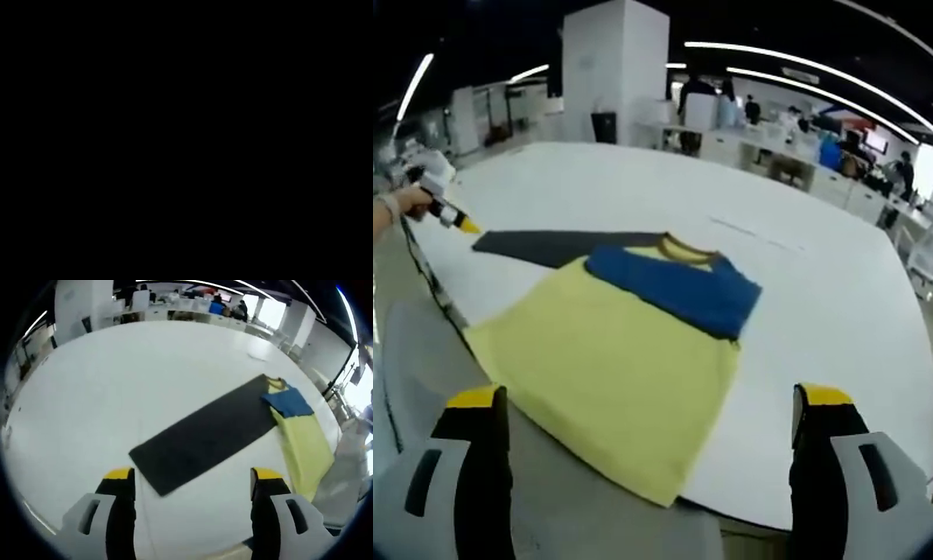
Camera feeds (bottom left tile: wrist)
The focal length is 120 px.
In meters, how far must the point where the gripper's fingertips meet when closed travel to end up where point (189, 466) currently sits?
0.060

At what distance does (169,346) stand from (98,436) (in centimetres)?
39.2

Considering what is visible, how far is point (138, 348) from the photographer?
0.384 meters

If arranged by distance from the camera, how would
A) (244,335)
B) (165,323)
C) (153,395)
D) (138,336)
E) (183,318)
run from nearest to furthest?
(153,395) → (138,336) → (165,323) → (244,335) → (183,318)

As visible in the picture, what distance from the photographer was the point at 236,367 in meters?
0.389

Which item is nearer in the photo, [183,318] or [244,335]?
[244,335]

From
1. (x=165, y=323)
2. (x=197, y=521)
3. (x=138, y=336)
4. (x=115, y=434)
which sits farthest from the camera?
(x=165, y=323)

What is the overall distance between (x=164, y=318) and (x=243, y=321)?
5.350 feet

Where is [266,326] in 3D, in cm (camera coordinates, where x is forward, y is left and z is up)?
(295.5, -271.4, 322.8)

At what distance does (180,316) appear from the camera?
2661 mm

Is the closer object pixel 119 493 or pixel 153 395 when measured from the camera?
pixel 119 493

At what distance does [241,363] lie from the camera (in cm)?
41.8

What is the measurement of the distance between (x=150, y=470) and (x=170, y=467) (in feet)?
0.107

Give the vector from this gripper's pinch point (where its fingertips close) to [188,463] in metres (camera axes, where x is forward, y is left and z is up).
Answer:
(0.056, 0.002, -0.023)

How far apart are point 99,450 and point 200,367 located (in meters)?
0.330

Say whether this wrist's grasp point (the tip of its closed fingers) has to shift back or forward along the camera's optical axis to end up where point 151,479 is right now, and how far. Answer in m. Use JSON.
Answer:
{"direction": "forward", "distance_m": 0.033}

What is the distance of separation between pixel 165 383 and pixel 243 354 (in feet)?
1.423

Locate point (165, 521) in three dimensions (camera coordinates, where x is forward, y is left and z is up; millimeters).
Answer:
(123, 37, -146)

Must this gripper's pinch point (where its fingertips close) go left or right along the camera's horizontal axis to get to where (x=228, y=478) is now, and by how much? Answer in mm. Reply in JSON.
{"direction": "right", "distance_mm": 62}

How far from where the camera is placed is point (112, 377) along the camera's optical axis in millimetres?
272

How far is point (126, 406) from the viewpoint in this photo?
0.227 m

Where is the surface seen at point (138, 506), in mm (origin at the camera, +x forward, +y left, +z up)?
(130, 74, -127)

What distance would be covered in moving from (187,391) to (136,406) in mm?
116

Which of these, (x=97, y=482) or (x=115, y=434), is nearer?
(x=97, y=482)

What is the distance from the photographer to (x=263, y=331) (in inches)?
81.16

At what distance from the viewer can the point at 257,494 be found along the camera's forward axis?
0.218 feet

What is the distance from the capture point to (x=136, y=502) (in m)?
0.132
